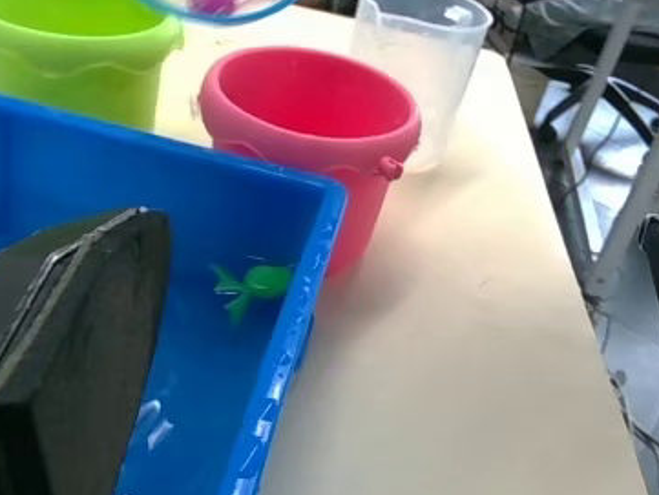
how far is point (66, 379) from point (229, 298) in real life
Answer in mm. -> Estimated: 252 mm.
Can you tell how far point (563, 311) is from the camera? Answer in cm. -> Maybe 37.2 cm.
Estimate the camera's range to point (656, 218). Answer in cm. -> I'd estimate 9.2 cm.
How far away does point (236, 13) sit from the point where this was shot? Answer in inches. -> It's 13.7 in away.
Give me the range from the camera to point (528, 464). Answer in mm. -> Maybe 283 mm.
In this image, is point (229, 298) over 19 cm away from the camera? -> yep
